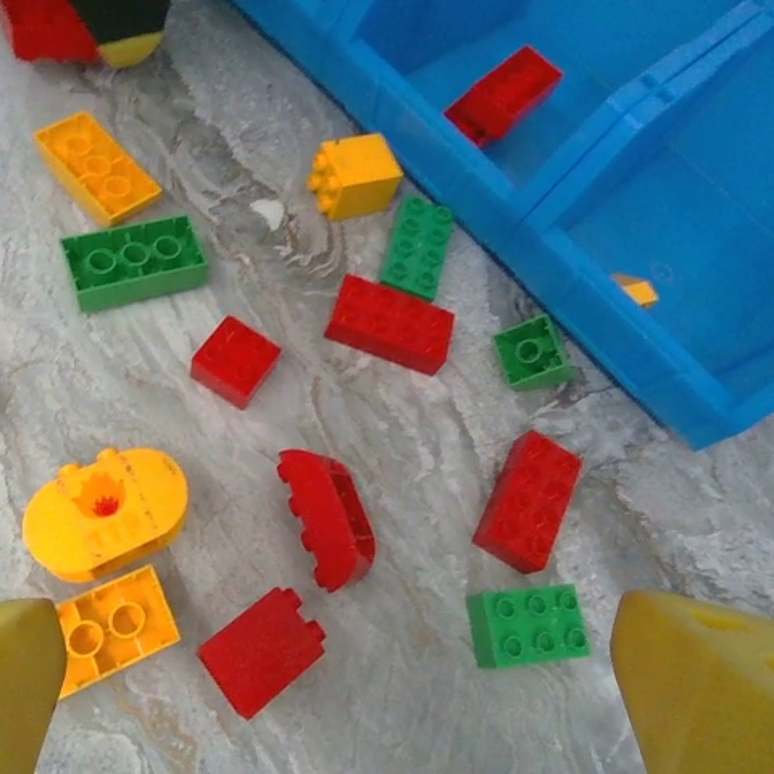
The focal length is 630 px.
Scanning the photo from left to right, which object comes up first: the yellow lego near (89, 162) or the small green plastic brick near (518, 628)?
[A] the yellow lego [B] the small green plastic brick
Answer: [A]
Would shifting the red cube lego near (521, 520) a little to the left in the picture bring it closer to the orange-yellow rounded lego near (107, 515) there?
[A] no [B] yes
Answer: [B]
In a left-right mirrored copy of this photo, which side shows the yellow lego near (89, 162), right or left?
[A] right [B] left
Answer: [A]
